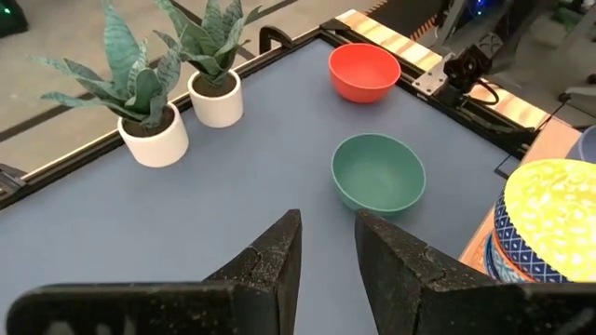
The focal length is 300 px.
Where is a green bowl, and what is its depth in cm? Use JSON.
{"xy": [377, 168], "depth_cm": 54.2}
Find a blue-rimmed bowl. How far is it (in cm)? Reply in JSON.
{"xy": [518, 251], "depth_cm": 21.1}
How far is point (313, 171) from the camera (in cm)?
55.0
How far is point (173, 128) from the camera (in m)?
0.496
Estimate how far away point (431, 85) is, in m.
0.701
